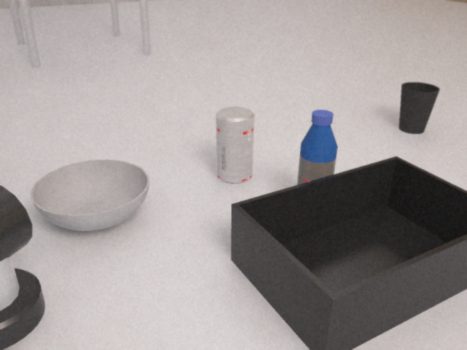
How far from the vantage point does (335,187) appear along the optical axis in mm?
637

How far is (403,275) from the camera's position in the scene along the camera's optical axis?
0.461m

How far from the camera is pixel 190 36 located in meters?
1.922

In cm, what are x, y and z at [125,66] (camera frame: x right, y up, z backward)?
(-35.5, 35.7, -147.4)

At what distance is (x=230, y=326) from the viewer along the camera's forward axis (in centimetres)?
49.9

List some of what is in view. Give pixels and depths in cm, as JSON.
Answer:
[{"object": "can", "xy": [234, 144], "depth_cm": 74.6}]

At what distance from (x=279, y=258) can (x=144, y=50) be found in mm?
1305

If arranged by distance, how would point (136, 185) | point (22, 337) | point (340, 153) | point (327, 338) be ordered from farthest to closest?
point (340, 153)
point (136, 185)
point (22, 337)
point (327, 338)

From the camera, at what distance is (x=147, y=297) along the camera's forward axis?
537 mm

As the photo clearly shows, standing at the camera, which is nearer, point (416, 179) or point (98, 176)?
point (416, 179)

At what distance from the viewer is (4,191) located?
45.8cm

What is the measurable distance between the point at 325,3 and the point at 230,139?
2538mm

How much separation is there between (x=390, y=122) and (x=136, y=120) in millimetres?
596

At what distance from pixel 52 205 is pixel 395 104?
2.905 ft

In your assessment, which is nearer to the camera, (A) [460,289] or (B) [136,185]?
(A) [460,289]

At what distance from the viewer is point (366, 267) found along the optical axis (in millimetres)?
586

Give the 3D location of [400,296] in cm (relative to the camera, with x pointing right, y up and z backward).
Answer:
(17.8, -12.9, -47.6)

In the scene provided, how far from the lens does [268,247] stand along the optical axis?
19.72 inches
